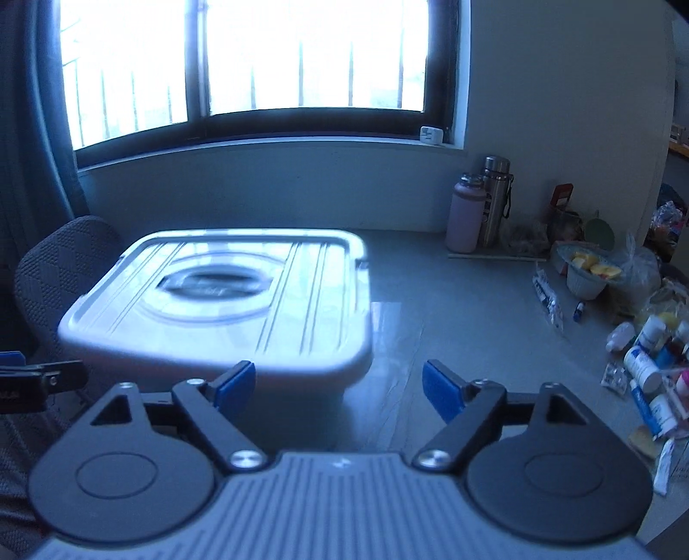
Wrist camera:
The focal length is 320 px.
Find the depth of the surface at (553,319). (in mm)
517

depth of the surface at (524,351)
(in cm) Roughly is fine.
47

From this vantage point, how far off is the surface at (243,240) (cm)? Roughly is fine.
39

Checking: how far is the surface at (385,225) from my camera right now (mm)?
844

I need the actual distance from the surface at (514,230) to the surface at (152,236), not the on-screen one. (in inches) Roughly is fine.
33

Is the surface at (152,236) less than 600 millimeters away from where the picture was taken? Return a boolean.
True

